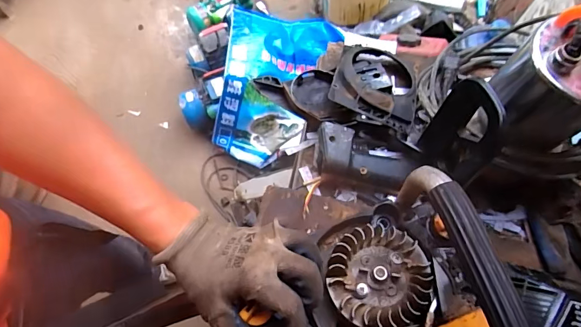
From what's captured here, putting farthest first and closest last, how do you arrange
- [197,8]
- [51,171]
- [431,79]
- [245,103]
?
[197,8], [245,103], [431,79], [51,171]

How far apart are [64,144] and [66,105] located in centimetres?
3.2

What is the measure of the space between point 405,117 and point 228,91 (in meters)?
0.854

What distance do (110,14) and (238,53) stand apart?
0.789 m

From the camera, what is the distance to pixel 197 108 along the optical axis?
1362mm

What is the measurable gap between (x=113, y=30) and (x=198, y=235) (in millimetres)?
1623

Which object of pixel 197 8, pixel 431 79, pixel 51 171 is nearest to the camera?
pixel 51 171

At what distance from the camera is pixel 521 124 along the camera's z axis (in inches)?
18.11

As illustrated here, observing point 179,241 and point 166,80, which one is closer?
point 179,241

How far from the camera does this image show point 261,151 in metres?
1.351

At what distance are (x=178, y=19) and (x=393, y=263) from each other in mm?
1580

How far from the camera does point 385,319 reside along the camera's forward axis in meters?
0.350

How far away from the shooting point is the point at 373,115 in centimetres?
52.8

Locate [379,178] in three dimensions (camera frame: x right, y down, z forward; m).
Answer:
(0.119, 0.020, 0.528)

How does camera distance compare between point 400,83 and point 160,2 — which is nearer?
point 400,83

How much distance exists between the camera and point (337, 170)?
0.523 metres

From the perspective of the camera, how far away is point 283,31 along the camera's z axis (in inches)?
53.63

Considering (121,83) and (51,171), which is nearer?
(51,171)

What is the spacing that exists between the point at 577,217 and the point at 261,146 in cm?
97.5

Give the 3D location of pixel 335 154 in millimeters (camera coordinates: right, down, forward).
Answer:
(58, -12, 512)

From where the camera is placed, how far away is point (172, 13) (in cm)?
167.6

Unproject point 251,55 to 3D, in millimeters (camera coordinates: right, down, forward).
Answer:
(-126, -347, 1275)

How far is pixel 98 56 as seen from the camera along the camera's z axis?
1.639 metres
